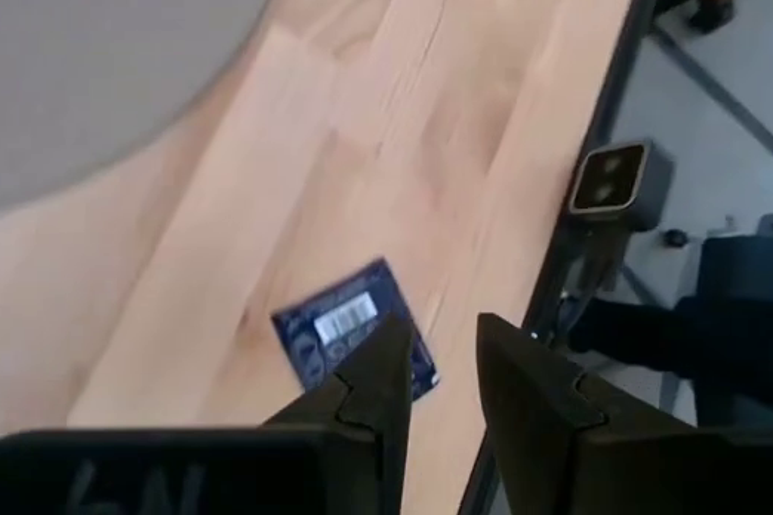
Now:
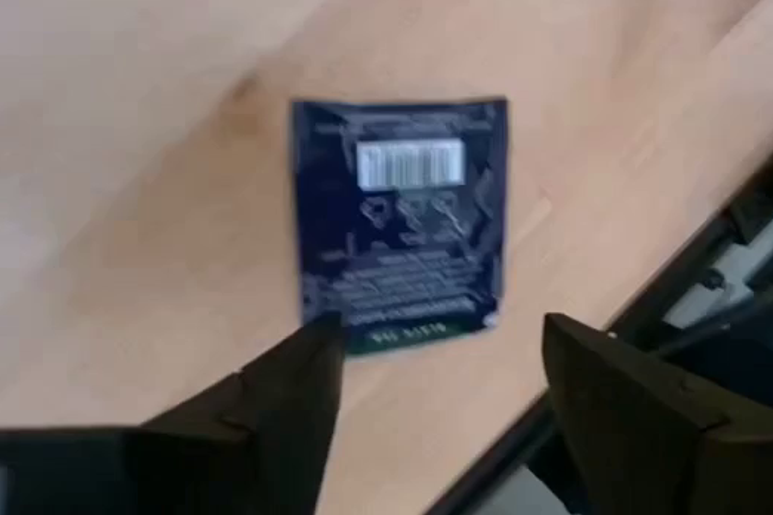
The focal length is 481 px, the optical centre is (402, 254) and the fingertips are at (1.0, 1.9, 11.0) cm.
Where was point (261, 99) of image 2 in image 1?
[254, 322]
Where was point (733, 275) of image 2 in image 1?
[570, 286]
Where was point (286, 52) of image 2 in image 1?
[258, 290]
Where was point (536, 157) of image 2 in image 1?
[415, 277]
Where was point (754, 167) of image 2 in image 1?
[555, 215]
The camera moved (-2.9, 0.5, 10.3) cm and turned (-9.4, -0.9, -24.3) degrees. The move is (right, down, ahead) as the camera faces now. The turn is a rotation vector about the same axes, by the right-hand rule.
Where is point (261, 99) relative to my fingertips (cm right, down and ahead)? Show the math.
Same point in image 1: (254, 322)
Lens distortion: small
Corrected for the turn = (254, 322) rotated by (9.4, 0.9, 24.3) degrees = (264, 180)
Disparity in y = 180 − 99 = 81 px
Pixels from centre = 180 − 254 = -74 px
Depth = (focal length × move down − pixels from centre × move ahead) / disparity = (481 × 0.5 − (-74) × 10.3) / 81 = (240.5 − (-762.2)) / 81 = 1002.7 / 81 = 12.4 cm
Right of the camera = (x − centre x) × depth / focal length = (261 − 402) × 12.4 / 481 = -3.6 cm
Down from the camera = (y − centre y) × depth / focal length = (99 − 254) × 12.4 / 481 = -4.0 cm
From the fingertips = (right, down, depth) − fingertips = (-3.6, -4.0, 12.4) − (1.0, 1.9, 11.0) = (-4.6, -5.9, 1.4) cm
Is that point where the fingertips would close? no
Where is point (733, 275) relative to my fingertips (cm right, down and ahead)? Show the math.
Same point in image 1: (570, 286)
Lens distortion: small
Corrected for the turn = (570, 286) rotated by (9.4, 0.9, 24.3) degrees = (565, 277)
Disparity in x = 565 − 733 = -168 px
Pixels from centre = 565 − 402 = 163 px
Depth = (focal length × move right − pixels from centre × move ahead) / disparity = (481 × (-2.9) − 163 × 10.3) / (-168) = (-1394.9 − 1678.9) / (-168) = -3073.8 / (-168) = 18.3 cm
Right of the camera ≈ 12.8 cm
Down from the camera ≈ 0.8 cm
From the fingertips = (right, down, depth) − fingertips = (12.8, 0.8, 18.3) − (1.0, 1.9, 11.0) = (11.8, -1.1, 7.3) cm
Is that point where the fingertips would close? no
